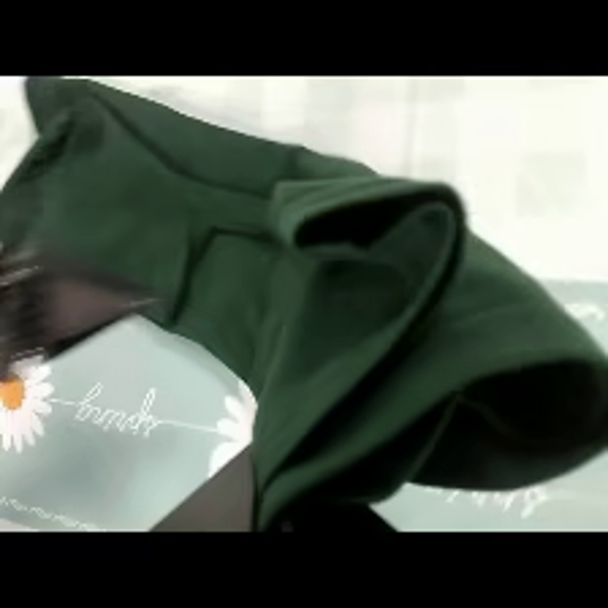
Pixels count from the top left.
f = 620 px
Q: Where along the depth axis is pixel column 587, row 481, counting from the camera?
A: 38.4 cm
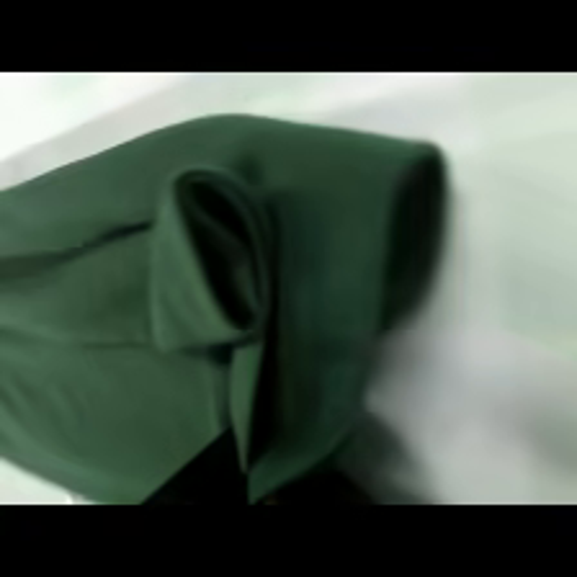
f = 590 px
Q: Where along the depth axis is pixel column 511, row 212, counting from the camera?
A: 11.9 cm
